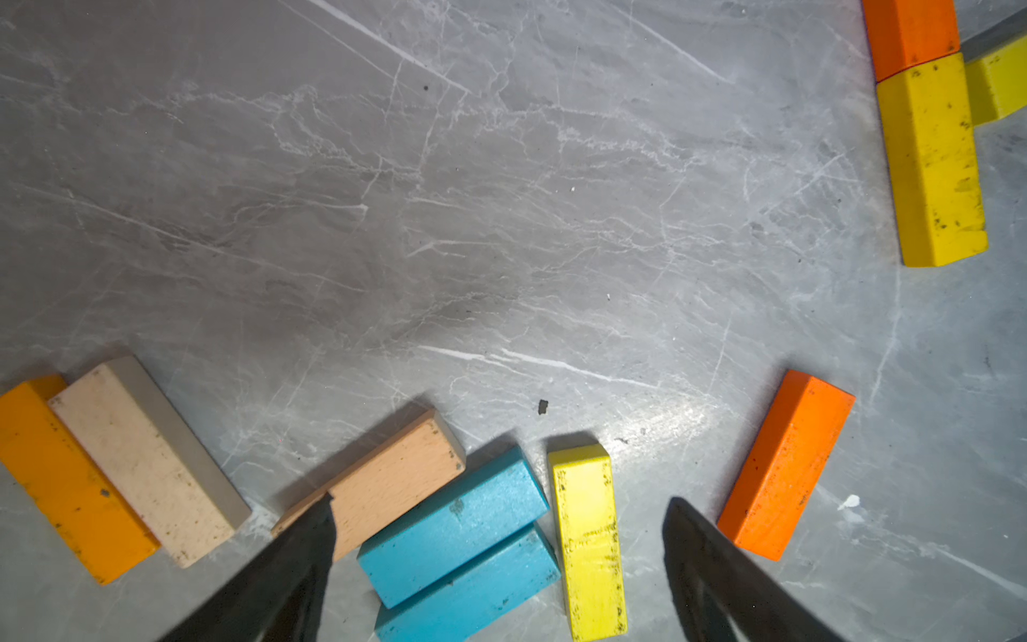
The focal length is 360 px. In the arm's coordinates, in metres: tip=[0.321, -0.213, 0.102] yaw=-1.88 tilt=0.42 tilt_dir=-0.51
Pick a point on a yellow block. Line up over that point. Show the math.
Yellow block: at (583, 471)
Where the gripper would land: (487, 412)
Offset right in the picture ~ 0.045 m
Offset up in the picture ~ -0.025 m
Picture right, in the arm's axes = (cos(yaw), sin(yaw)) = (cos(-1.88), sin(-1.88)) = (-0.304, -0.953)
Picture up, in the arm's axes = (-sin(yaw), cos(yaw)) = (0.953, -0.304)
Move = offset right * picture right + offset up * picture up = 0.045 * (-0.304, -0.953) + (-0.025) * (0.953, -0.304) = (-0.038, -0.035) m
New position = tip + move = (0.321, -0.213) + (-0.038, -0.035) = (0.283, -0.248) m
Length of the move = sqrt((-0.038)**2 + (-0.035)**2) = 0.052 m
Lined up before the move (within 0.02 m)? 0.052 >= 0.02, so no
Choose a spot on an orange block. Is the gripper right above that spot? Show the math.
Orange block: at (807, 415)
Where the gripper would land: (487, 412)
Offset right in the picture ~ 0.161 m
Offset up in the picture ~ -0.003 m
Picture right, in the arm's axes = (cos(yaw), sin(yaw)) = (cos(-1.88), sin(-1.88)) = (-0.304, -0.953)
Picture up, in the arm's axes = (-sin(yaw), cos(yaw)) = (0.953, -0.304)
Move = offset right * picture right + offset up * picture up = 0.161 * (-0.304, -0.953) + (-0.003) * (0.953, -0.304) = (-0.052, -0.153) m
New position = tip + move = (0.321, -0.213) + (-0.052, -0.153) = (0.269, -0.366) m
Length of the move = sqrt((-0.052)**2 + (-0.153)**2) = 0.162 m
Lined up (within 0.02 m)? 0.162 >= 0.02, so no
